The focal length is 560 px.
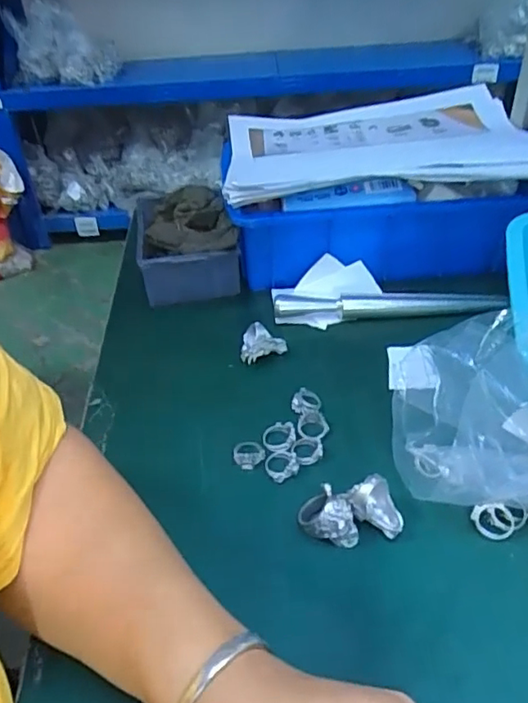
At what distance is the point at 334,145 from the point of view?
586 mm

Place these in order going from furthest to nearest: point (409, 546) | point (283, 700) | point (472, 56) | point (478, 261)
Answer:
1. point (472, 56)
2. point (478, 261)
3. point (409, 546)
4. point (283, 700)

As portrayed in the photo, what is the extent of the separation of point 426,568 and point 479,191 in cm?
34.5

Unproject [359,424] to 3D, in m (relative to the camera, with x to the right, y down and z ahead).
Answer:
(0.070, 0.053, 0.410)

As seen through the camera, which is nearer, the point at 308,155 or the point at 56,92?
the point at 308,155

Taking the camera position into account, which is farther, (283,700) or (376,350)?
(376,350)

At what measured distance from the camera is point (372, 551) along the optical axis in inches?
13.33

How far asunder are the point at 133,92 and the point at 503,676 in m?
2.459

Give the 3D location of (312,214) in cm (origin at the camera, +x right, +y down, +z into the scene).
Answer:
(4.4, -12.5, 51.0)

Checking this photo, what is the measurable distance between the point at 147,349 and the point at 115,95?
87.33 inches

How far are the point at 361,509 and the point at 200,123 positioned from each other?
2263mm

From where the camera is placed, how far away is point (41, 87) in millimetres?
2426

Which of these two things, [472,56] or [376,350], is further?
[472,56]

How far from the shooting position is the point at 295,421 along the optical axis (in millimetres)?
413

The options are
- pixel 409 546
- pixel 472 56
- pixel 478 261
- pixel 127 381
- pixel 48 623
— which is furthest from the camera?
pixel 472 56

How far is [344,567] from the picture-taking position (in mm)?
336

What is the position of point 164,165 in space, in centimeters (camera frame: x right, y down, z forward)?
(-41.1, -76.5, 229.9)

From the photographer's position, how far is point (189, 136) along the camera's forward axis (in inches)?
95.33

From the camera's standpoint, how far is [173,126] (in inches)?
94.09

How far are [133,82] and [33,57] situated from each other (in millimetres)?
502

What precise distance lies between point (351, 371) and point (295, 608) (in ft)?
0.646

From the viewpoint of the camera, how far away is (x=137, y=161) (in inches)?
93.03

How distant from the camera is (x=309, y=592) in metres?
0.332
